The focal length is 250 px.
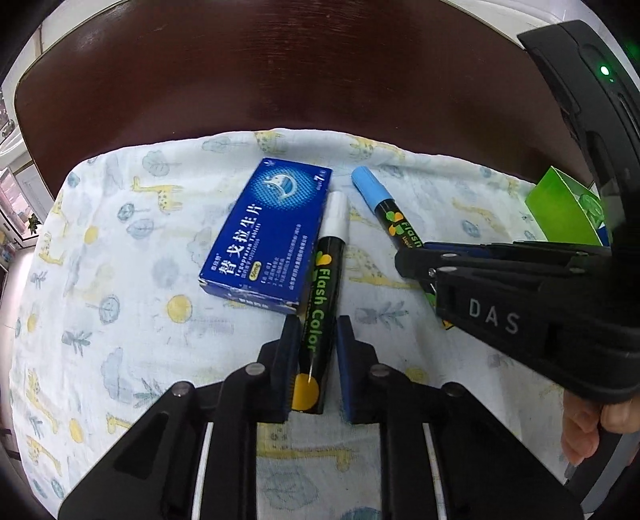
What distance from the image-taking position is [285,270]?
12.4cm

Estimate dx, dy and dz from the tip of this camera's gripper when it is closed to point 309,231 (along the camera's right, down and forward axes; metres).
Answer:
(-0.006, -0.052, 0.008)

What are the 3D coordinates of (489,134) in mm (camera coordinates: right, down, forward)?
(168, -127, 178)

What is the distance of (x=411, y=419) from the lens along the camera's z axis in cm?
5.4

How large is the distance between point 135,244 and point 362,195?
0.580ft

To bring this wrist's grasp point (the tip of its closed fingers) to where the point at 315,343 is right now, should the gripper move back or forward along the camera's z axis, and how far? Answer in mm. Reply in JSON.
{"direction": "back", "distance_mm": 18}

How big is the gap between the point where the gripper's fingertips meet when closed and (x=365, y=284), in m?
0.04

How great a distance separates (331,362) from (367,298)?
0.04 meters

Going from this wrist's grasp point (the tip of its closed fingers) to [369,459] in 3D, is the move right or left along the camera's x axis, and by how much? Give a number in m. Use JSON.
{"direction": "right", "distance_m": 0.024}

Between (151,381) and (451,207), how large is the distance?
0.846 ft

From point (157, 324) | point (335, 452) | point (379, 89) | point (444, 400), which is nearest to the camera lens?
point (444, 400)

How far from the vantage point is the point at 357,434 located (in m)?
0.10

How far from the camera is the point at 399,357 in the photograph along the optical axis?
0.404 feet

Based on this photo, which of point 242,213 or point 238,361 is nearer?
point 238,361

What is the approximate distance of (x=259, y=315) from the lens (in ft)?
0.42

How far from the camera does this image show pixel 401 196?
0.19 meters

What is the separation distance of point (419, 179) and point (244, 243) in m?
0.17

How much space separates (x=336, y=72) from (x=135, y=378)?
23.2 cm

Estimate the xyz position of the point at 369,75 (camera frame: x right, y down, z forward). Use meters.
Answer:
(0.035, -0.135, 0.137)

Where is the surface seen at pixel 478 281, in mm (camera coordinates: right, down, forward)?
(48, 6, 64)

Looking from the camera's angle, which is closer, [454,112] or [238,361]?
[238,361]

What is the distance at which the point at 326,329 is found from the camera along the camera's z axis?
0.383 ft

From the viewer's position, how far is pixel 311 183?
160mm

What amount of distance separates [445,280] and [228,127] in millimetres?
179

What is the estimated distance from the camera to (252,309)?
0.13 metres

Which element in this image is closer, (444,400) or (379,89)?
(444,400)

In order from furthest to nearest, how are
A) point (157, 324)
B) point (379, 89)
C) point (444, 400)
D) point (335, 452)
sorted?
point (379, 89)
point (157, 324)
point (335, 452)
point (444, 400)
